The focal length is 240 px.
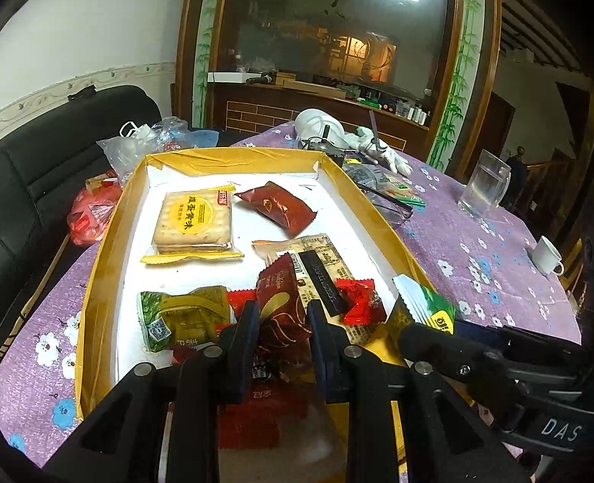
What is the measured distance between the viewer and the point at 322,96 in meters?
0.966

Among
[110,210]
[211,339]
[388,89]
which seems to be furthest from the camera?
[388,89]

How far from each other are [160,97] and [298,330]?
1.748 meters

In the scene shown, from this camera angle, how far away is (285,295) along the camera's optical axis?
12.6cm

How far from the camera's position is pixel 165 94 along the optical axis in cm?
121.4

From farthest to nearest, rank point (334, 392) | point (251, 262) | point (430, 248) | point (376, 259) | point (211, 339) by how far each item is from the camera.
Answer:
point (430, 248) > point (376, 259) > point (251, 262) > point (211, 339) > point (334, 392)

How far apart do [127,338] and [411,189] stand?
452 mm

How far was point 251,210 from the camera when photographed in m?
0.242

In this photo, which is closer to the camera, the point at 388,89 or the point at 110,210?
the point at 110,210

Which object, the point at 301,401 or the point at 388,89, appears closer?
the point at 301,401

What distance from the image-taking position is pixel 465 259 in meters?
0.275

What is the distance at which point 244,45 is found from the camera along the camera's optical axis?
1040 millimetres

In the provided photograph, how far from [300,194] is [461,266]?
0.775 feet

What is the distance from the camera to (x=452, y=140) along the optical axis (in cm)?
107.5

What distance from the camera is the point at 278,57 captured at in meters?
1.067

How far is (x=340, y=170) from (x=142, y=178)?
0.227 meters

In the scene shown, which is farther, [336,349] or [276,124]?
[276,124]

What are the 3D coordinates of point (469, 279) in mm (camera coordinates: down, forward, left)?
(47, 242, -223)

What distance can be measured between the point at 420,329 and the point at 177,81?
1.635 m

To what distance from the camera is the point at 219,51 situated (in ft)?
3.103

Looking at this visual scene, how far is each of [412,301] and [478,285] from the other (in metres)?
0.228

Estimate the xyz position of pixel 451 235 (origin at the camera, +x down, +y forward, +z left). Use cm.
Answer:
(-1.1, 31.9, -24.8)

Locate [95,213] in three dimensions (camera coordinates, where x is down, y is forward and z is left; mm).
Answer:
(-88, 520, 610)
